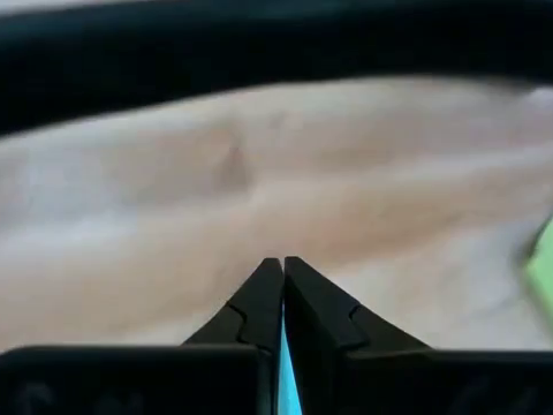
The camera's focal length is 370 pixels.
The actual distance between the spot at pixel (290, 75) and the spot at pixel (244, 238) is close to 9.5cm.
The distance from the spot at pixel (463, 256) to the spot at pixel (429, 163) is 6.0cm.
Along the optical axis, the spot at pixel (463, 256) is offset behind the spot at pixel (5, 106) by 10.0cm.
From where the picture was taken, the spot at pixel (244, 238) is about 16.5cm away.
The 3D distance between the spot at pixel (318, 299) and the spot at pixel (248, 63) comes to 14.6cm.
The camera depth at the spot at pixel (429, 163) is 23.6cm.
